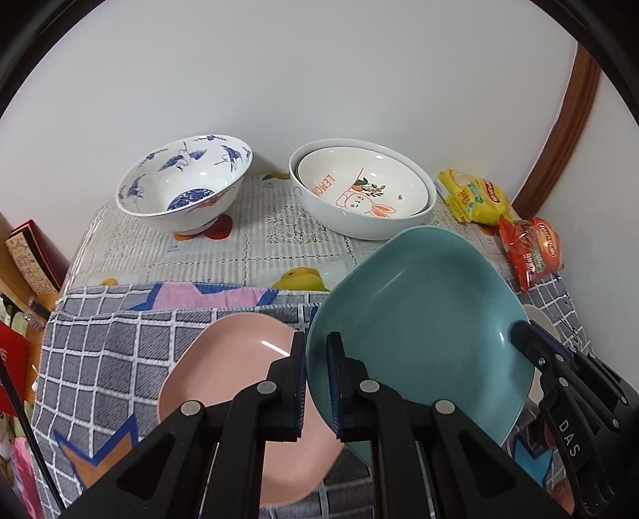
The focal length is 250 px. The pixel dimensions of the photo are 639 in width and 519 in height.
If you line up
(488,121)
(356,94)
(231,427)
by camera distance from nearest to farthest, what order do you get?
(231,427) < (356,94) < (488,121)

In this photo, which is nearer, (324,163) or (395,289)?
(395,289)

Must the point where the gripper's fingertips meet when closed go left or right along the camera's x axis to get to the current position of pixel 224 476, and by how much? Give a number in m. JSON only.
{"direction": "left", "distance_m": 0.021}

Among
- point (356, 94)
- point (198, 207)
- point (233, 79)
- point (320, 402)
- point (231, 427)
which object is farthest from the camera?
point (356, 94)

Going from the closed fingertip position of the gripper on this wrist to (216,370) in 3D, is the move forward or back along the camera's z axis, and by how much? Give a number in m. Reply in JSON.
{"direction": "forward", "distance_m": 0.056}

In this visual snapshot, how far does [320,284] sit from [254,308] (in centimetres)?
7.2

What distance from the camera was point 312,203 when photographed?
0.256 m

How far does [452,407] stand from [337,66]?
0.391m

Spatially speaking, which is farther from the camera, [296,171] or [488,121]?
[488,121]

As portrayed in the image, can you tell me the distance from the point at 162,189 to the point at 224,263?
0.168 meters

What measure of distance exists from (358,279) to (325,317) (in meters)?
0.028

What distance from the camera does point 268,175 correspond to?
1.217 feet

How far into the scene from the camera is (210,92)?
25.1cm

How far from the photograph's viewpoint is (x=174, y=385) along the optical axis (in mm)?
161

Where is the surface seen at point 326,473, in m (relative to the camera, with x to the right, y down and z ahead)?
(0.008, 0.145, 0.140)

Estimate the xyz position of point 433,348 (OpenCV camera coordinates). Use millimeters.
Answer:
(71, 43, 132)

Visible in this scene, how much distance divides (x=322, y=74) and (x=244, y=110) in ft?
0.414

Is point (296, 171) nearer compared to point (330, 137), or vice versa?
point (296, 171)

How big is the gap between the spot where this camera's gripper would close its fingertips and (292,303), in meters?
0.113

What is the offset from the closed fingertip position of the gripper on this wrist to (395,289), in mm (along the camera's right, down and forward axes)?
(47, -28, 10)

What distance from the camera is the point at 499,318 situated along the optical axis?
0.449 ft

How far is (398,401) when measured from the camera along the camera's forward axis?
68 millimetres

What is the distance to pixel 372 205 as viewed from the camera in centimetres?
33.4

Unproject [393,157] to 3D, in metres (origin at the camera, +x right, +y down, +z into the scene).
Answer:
(0.123, -0.190, 0.342)

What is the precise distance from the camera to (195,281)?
0.252m

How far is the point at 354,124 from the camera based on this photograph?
33.3 cm

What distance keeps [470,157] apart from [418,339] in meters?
0.468
